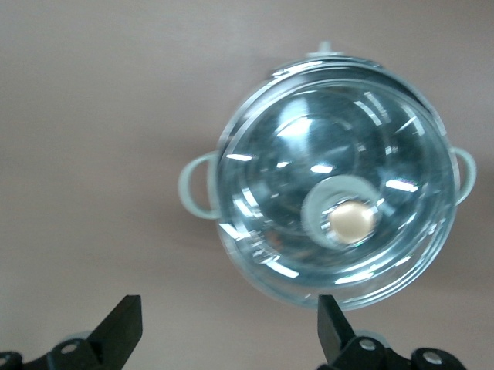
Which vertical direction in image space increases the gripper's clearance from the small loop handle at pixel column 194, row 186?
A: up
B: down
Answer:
B
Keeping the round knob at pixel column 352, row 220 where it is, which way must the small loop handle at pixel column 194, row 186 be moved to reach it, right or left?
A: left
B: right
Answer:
B
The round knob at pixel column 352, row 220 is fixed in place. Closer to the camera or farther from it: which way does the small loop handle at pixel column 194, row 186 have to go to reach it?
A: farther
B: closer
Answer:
B
